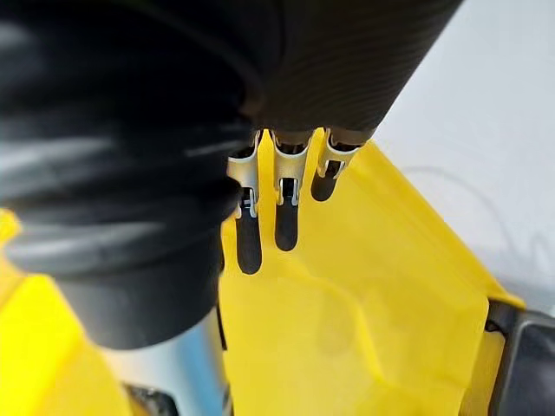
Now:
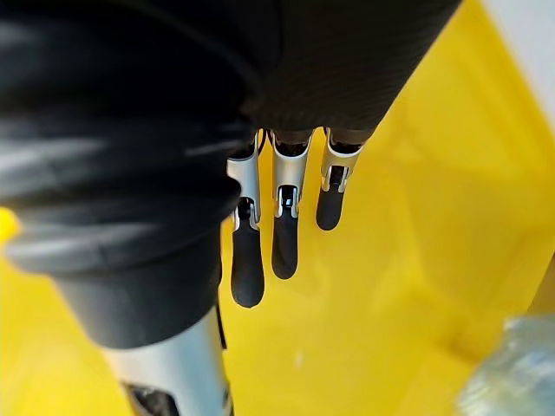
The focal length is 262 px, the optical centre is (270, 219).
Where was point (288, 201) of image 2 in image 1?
moved
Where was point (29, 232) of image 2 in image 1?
on the gripper
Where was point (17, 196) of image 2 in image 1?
on the gripper
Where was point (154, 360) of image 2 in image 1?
on the gripper
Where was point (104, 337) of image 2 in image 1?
on the gripper
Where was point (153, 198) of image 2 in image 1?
on the gripper
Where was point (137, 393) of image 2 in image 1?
on the gripper
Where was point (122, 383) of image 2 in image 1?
on the gripper
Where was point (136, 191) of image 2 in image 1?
on the gripper
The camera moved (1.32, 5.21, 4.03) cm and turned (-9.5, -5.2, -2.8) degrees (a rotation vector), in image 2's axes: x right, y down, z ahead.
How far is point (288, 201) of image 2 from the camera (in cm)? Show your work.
Same point in image 1: it moved, so can't triangulate
Depth ≈ 13.2 cm
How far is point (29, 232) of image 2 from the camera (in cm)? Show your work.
Same point in image 1: it moves with the camera, so can't triangulate
Depth ≈ 5.0 cm
